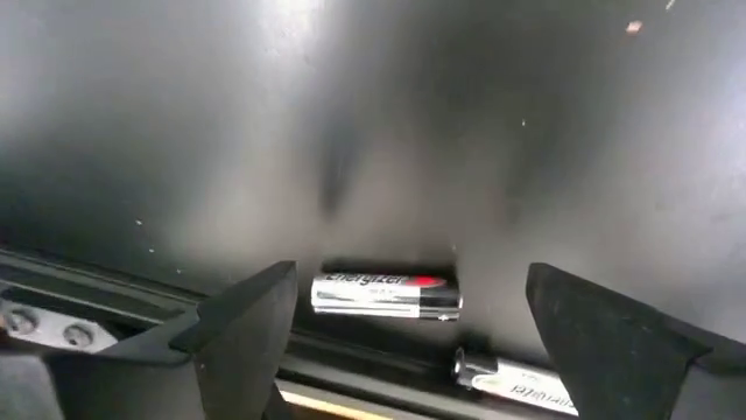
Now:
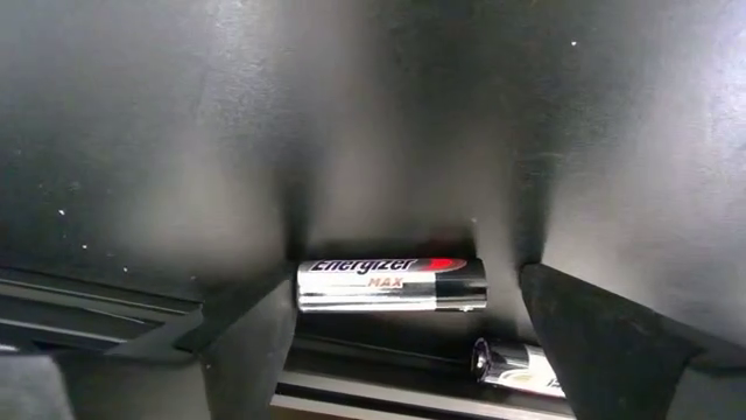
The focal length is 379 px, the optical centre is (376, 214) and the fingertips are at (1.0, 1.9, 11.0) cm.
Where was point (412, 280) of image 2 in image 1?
[401, 293]
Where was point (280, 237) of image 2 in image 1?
[305, 252]
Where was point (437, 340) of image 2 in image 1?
[424, 346]
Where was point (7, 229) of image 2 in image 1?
[91, 232]
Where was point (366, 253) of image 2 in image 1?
[371, 269]
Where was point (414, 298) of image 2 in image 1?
[402, 306]
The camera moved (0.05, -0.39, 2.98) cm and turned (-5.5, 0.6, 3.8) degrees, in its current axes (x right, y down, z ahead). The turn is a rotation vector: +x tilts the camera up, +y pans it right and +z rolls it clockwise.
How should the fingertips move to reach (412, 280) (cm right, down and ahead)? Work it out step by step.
In image 1: (401, 293)
Lens distortion: small
Without the rotation = (401, 293) rotated by (5.5, -0.6, -3.8) degrees = (401, 254)
Disparity in y = 254 - 280 = -26 px
Pixels from centre = 254 - 214 = 40 px
Depth = (focal length * move down - pixels from centre * move ahead) / disparity = (379 * (-0.39) - 40 * 2.98) / (-26) = (-147.81 - 119.2) / (-26) = -267.01 / (-26) = 10.3 cm
Right of the camera = (x - centre x) * depth / focal length = (412 - 376) * 10.3 / 379 = 1.0 cm
Down from the camera = (y - centre y) * depth / focal length = (280 - 214) * 10.3 / 379 = 1.8 cm
From the fingertips = (right, down, depth) - fingertips = (1.0, 1.8, 10.3) - (1.0, 1.9, 11.0) = (0.0, -0.1, -0.7) cm
Is that point where the fingertips would close? yes
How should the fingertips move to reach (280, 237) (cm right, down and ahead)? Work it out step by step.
In image 1: (305, 252)
Lens distortion: small
Without the rotation = (305, 252) rotated by (5.5, -0.6, -3.8) degrees = (303, 220)
Disparity in x = 303 - 280 = 23 px
Pixels from centre = 303 - 376 = -73 px
Depth = (focal length * move right - pixels from centre * move ahead) / disparity = (379 * 0.05 - (-73) * 2.98) / 23 = (18.95 - (-217.54)) / 23 = 236.49 / 23 = 10.3 cm
Right of the camera = (x - centre x) * depth / focal length = (280 - 376) * 10.3 / 379 = -2.6 cm
Down from the camera = (y - centre y) * depth / focal length = (237 - 214) * 10.3 / 379 = 0.6 cm
From the fingertips = (right, down, depth) - fingertips = (-2.6, 0.6, 10.3) - (1.0, 1.9, 11.0) = (-3.6, -1.3, -0.7) cm
Is that point where the fingertips would close? maybe
